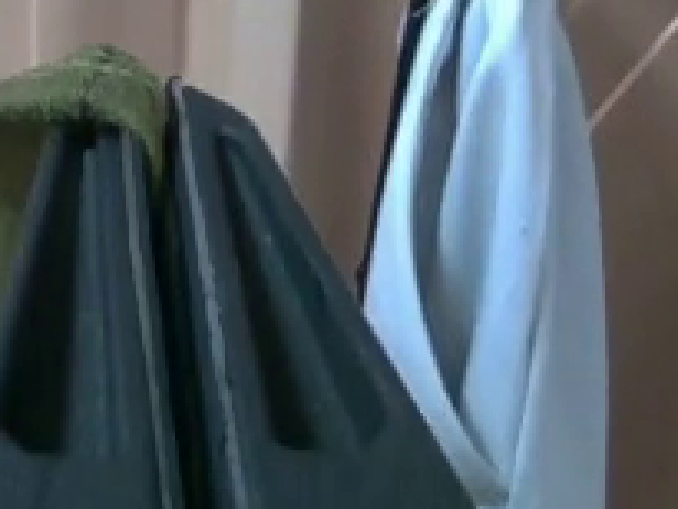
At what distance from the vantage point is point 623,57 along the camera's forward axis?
67.7 cm

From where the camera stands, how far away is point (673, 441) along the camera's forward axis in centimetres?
72.9

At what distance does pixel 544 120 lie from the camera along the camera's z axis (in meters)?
0.32

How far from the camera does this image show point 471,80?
0.33 meters

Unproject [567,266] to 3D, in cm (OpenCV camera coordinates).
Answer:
(6.3, 0.3, 33.7)

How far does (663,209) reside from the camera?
697mm

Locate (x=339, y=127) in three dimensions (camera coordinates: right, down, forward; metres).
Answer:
(-0.003, -0.085, 0.728)

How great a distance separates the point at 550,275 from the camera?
0.33m

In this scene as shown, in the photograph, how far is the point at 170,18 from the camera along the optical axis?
0.80m

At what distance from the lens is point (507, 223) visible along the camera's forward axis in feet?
1.06

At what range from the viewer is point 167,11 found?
31.47 inches
